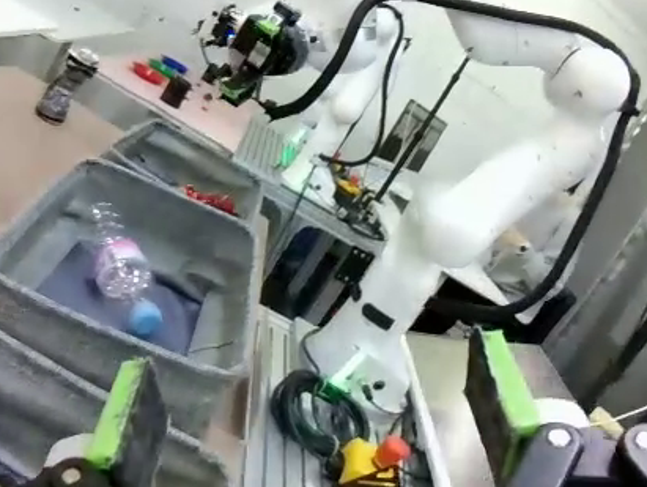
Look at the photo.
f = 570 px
<question>What's the depth to the surface at column 641, row 226?</question>
<answer>~3.21 metres</answer>
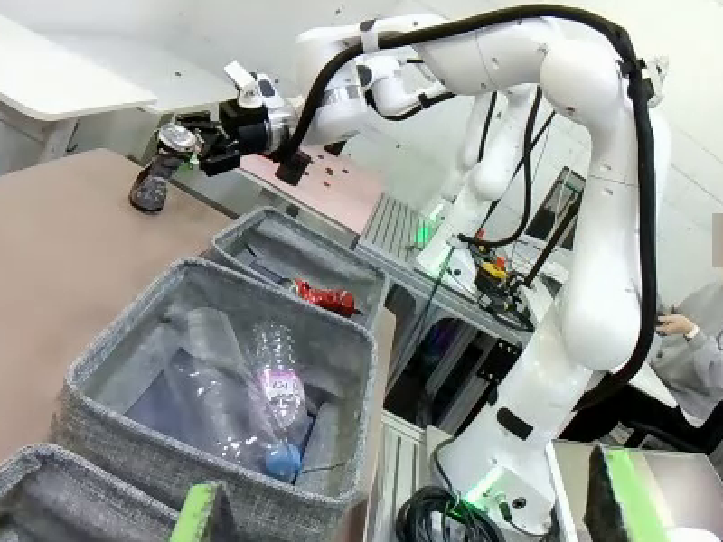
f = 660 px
<question>What's the depth to the surface at column 82, row 291?</question>
<answer>~0.67 metres</answer>
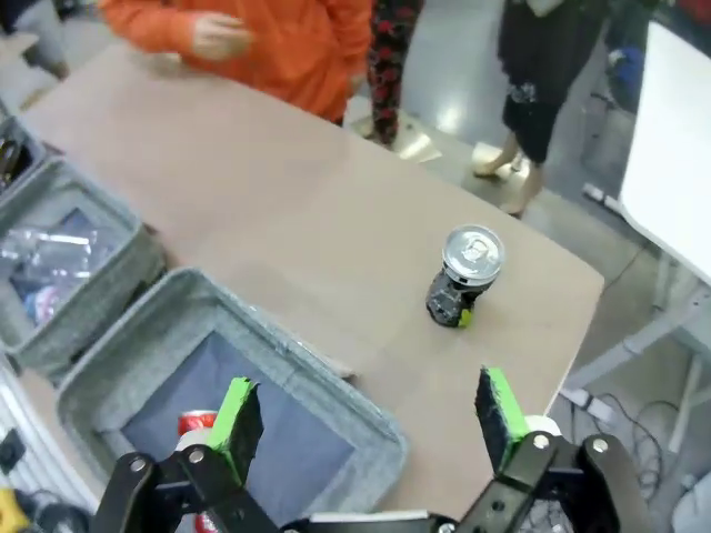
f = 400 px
<question>What's the depth to the surface at column 688, row 318?</question>
<answer>~0.66 metres</answer>
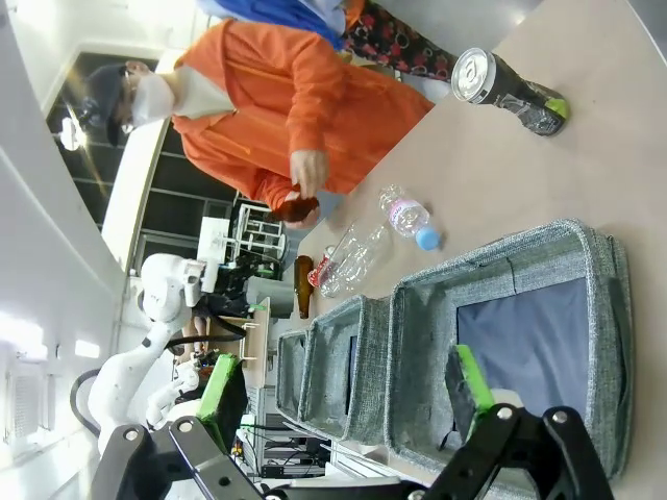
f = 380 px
<question>What's the depth to the surface at column 269, row 473?</question>
<answer>~2.03 metres</answer>
